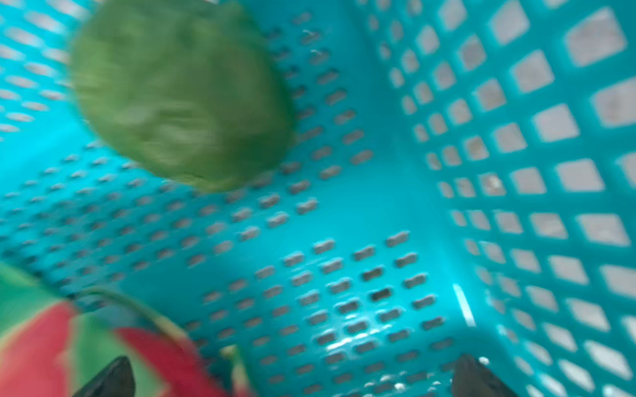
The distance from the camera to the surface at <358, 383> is 152 mm.
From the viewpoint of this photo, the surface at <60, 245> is 168 mm away.
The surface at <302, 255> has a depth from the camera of 151 mm.
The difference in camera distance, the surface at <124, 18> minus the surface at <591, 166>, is 25 mm.
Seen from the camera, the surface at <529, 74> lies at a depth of 74 mm.
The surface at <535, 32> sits 68 mm from the camera.
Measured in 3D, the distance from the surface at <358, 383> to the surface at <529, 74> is 132 mm.
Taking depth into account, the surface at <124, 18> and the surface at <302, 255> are 109 mm apart.
